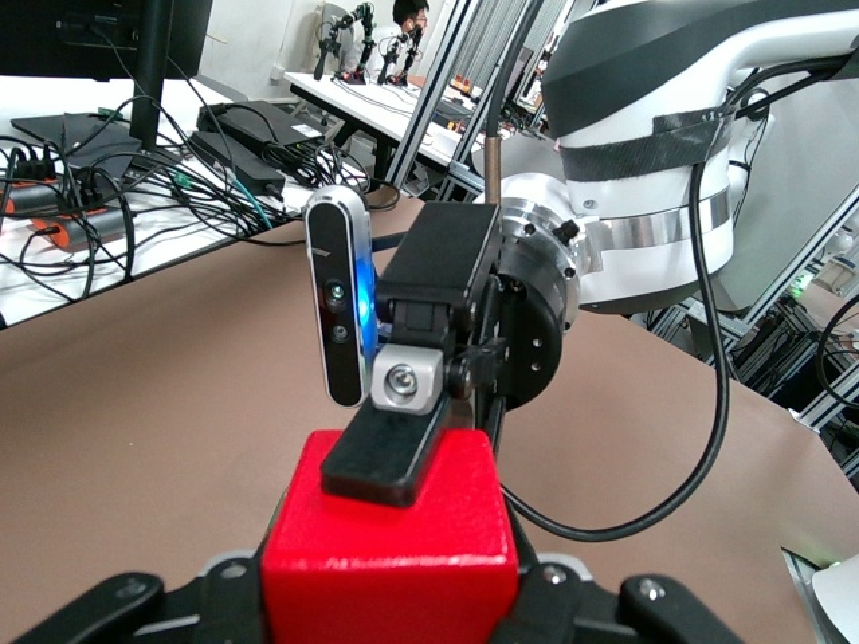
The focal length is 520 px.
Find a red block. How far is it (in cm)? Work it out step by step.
Pixel: (356, 570)
Edges: (270, 536), (512, 536)
Span in pixels = 512 - 270 = 242 px
Real span ≈ 4.8 cm
Distance = focal length * real span / span in pixels = 520 * 4.8 / 242 = 10.3 cm
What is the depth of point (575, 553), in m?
0.591
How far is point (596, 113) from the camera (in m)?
0.262
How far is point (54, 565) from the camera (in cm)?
36.0
